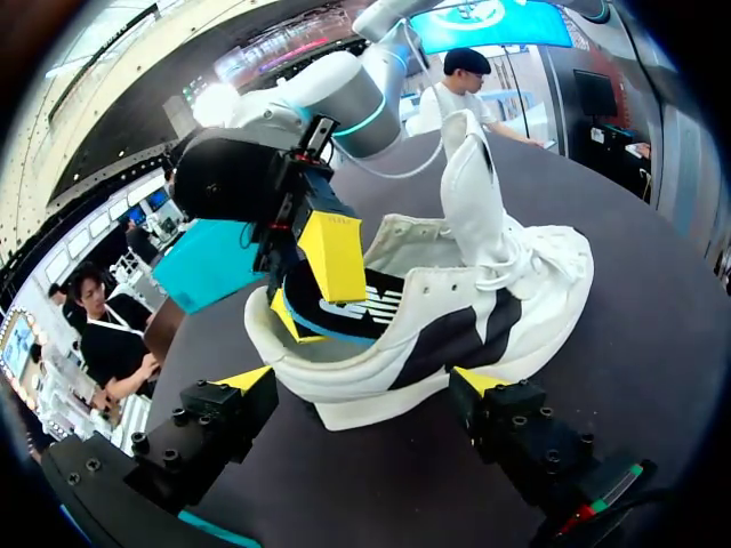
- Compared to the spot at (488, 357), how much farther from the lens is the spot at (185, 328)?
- 11.5 in.
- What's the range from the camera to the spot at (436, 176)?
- 18.3 in.
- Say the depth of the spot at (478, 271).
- 4.5 in.
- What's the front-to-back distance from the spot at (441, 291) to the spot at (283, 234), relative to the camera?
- 1.8 in.
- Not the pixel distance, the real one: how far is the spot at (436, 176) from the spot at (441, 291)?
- 17.2 in.
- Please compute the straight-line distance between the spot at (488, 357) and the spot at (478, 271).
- 2.4 in.
